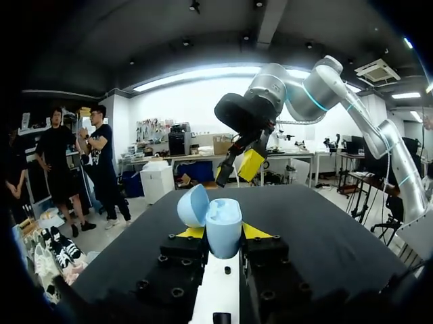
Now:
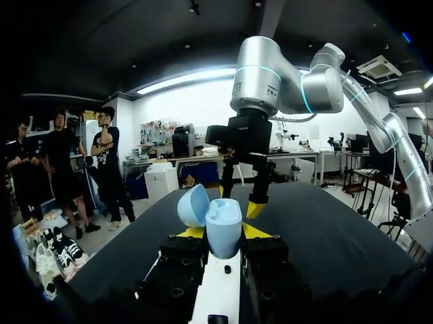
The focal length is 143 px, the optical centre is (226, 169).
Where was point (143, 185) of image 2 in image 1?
[138, 184]
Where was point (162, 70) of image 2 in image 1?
[160, 67]
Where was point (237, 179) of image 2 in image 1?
[233, 178]
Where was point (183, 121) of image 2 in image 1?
[179, 119]
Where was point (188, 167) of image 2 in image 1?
[184, 165]
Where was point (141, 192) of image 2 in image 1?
[136, 190]
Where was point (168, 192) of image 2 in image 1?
[164, 190]
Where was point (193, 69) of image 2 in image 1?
[190, 67]
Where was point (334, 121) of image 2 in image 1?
[330, 123]
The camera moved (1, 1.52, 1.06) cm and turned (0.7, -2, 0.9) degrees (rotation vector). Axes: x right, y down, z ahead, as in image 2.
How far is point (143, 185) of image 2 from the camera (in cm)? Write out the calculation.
Match in image 1: (138, 184)
Lens distortion: too large to triangulate
Depth ≈ 256.6 cm
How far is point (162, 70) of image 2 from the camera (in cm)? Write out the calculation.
Match in image 1: (160, 67)
Lens distortion: too large to triangulate
Depth ≈ 239.1 cm
